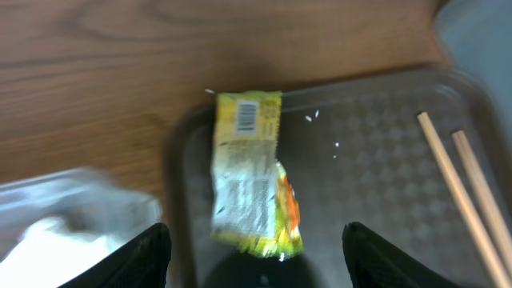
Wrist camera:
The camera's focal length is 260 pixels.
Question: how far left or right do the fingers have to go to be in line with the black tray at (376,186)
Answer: right 106 millimetres

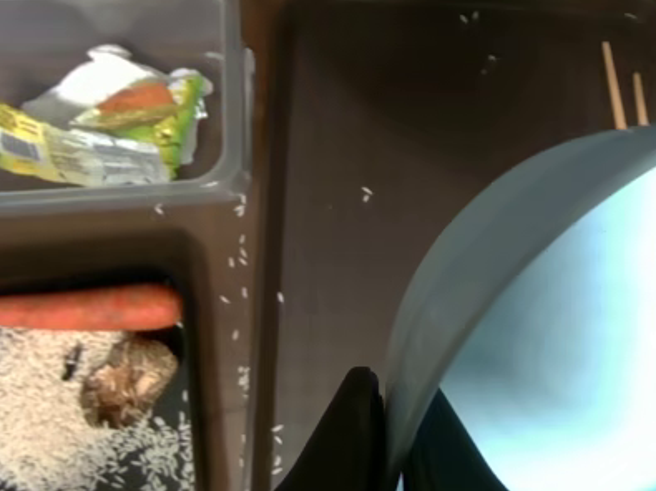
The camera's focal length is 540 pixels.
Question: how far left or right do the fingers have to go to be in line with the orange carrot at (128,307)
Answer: left 157 millimetres

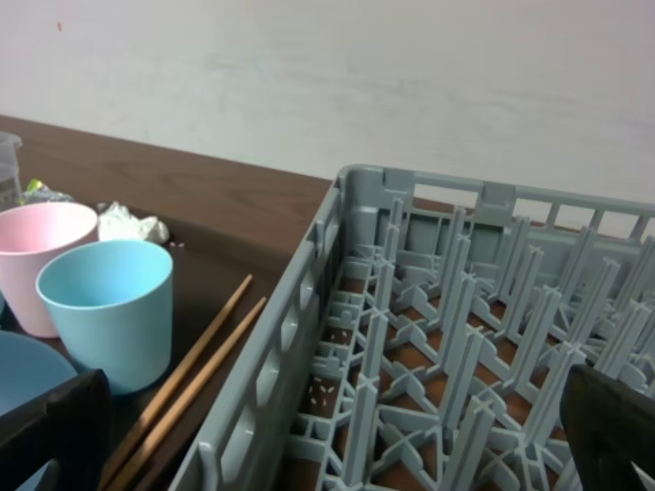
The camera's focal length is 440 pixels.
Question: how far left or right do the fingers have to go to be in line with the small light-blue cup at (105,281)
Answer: left 162 millimetres

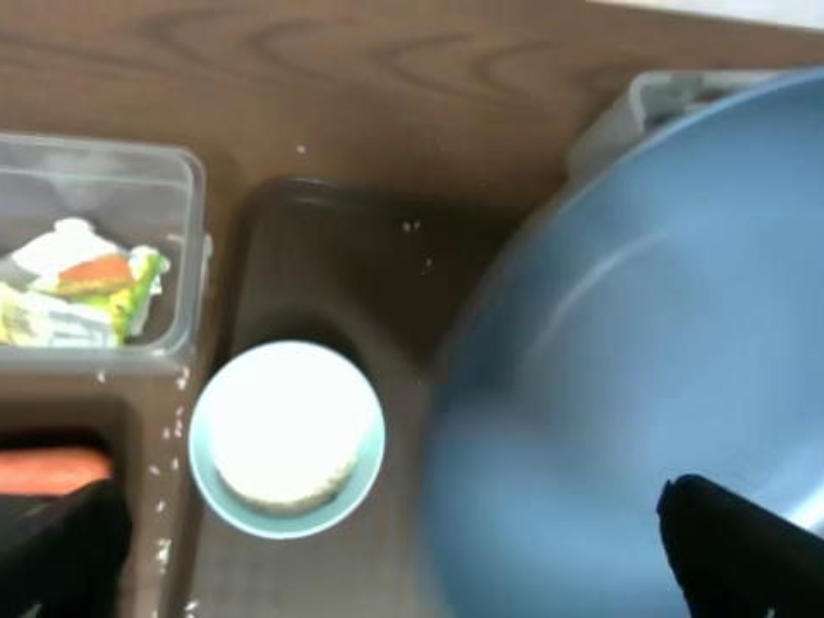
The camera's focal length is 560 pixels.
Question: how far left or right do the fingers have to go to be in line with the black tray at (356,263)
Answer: left 32 millimetres

